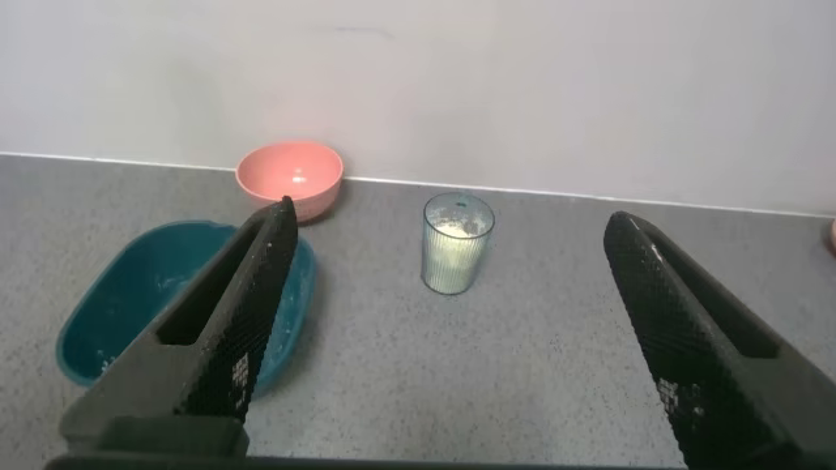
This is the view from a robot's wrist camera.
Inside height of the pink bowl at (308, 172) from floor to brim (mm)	59
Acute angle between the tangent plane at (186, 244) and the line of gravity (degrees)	15
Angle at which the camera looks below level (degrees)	42
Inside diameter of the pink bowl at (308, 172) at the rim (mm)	135
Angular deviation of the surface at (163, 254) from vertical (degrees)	15
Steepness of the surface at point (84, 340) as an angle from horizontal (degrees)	77
